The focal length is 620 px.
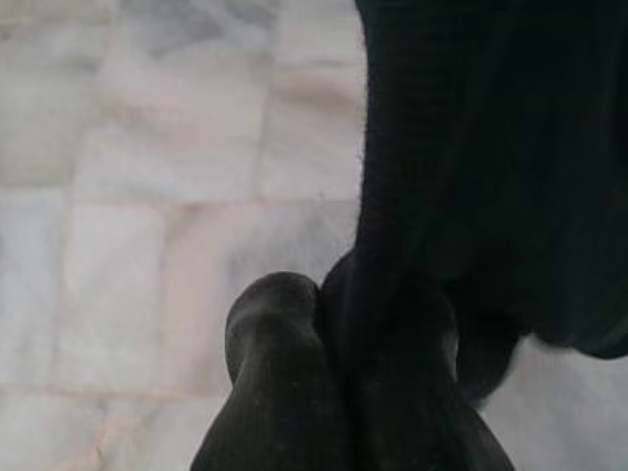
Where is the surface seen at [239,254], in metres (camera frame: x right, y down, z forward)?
(-0.090, 0.024, 0.752)

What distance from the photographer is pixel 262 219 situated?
0.765 meters

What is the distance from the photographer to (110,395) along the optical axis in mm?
712

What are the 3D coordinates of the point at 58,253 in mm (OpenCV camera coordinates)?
(-332, 23, 797)

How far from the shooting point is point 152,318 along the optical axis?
29.12 inches

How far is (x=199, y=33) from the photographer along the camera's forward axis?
889 millimetres

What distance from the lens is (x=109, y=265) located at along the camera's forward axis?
0.777m

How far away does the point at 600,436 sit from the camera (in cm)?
59.4

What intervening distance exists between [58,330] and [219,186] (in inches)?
10.61

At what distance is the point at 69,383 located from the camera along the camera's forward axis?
0.727 m

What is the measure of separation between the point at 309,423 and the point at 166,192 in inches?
30.34

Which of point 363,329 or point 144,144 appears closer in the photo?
point 363,329

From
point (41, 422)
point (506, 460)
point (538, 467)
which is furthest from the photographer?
point (41, 422)

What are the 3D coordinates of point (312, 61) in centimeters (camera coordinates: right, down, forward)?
(-0.3, -22.6, 83.8)

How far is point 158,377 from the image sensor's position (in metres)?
0.710

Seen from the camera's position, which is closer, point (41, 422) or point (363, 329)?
point (363, 329)

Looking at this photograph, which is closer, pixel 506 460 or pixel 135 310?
pixel 506 460

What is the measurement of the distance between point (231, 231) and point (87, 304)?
0.202m

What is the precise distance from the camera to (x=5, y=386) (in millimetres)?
741

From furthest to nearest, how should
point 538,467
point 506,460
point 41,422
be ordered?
point 41,422, point 538,467, point 506,460

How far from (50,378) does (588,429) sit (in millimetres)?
598

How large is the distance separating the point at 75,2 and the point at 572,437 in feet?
2.931
